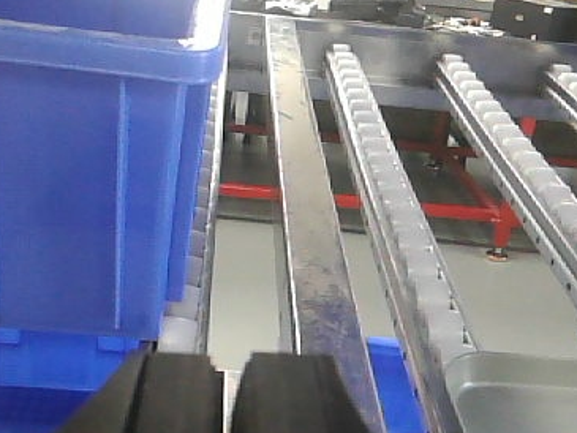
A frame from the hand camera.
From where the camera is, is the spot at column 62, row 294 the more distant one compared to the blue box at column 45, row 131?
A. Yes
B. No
A. Yes
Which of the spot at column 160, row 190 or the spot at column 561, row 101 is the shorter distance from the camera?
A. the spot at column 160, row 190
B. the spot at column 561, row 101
A. the spot at column 160, row 190
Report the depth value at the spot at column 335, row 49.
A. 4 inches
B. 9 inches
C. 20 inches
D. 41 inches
D. 41 inches
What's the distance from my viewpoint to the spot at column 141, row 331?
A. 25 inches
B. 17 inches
B. 17 inches
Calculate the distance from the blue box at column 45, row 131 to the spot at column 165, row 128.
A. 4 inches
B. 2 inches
B. 2 inches
